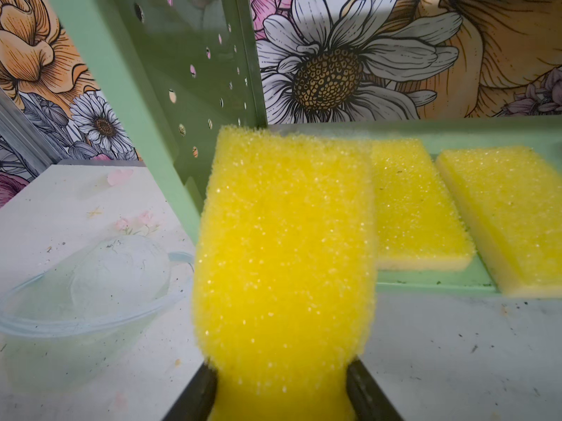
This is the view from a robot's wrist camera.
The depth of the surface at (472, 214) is 15.7 centimetres.
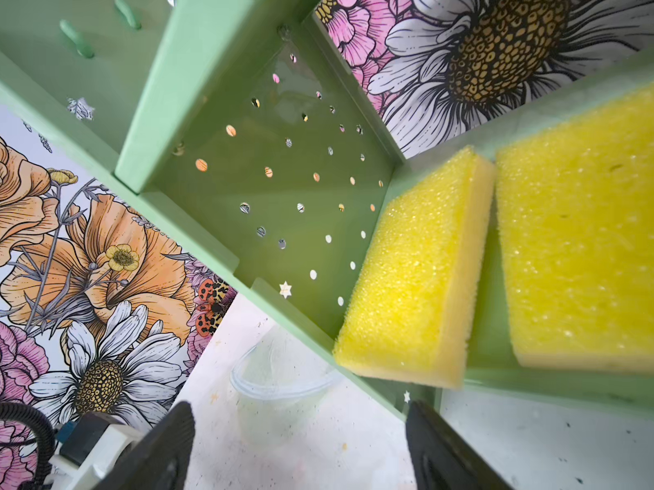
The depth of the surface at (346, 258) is 20.5 centimetres.
